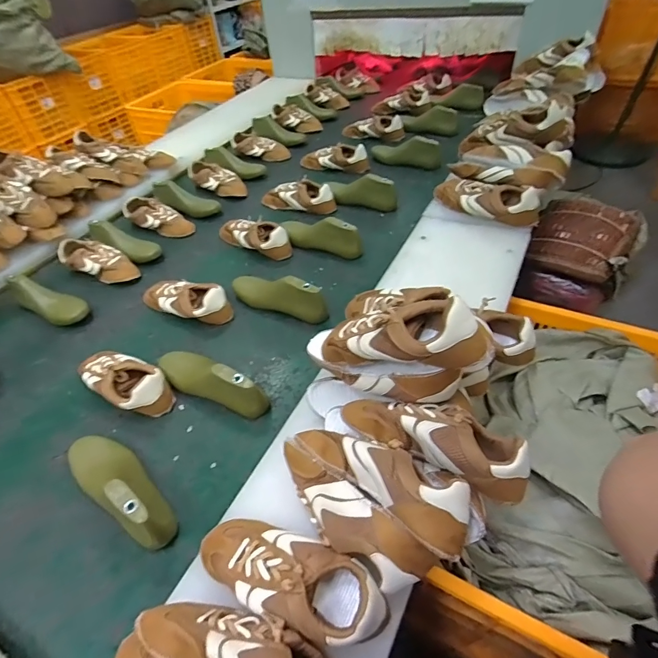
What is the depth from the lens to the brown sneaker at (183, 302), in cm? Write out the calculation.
Edge pixels: (143, 294), (234, 314)
Physical size across the line of sight ≈ 19.9 cm
Size in pixels = √((234 − 143)² + (314 − 294)²) = 93 px
Focal length ≈ 400 px
Depth = focal length × physical size ÷ size in pixels = 400 × 19.9 ÷ 93 = 85.6 cm
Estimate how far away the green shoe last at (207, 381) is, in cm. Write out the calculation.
Edge pixels: (158, 360), (270, 404)
Physical size across the line of sight ≈ 20.6 cm
Size in pixels = √((270 − 158)² + (404 − 360)²) = 120 px
Depth = focal length × physical size ÷ size in pixels = 400 × 20.6 ÷ 120 = 68.7 cm
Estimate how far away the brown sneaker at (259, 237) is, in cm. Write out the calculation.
Edge pixels: (220, 227), (292, 252)
Physical size across the line of sight ≈ 18.9 cm
Size in pixels = √((292 − 220)² + (252 − 227)²) = 76 px
Depth = focal length × physical size ÷ size in pixels = 400 × 18.9 ÷ 76 = 99.5 cm
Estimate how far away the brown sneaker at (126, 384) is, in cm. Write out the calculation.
Edge pixels: (81, 363), (174, 404)
Physical size across the line of sight ≈ 18.1 cm
Size in pixels = √((174 − 81)² + (404 − 363)²) = 102 px
Depth = focal length × physical size ÷ size in pixels = 400 × 18.1 ÷ 102 = 71.0 cm
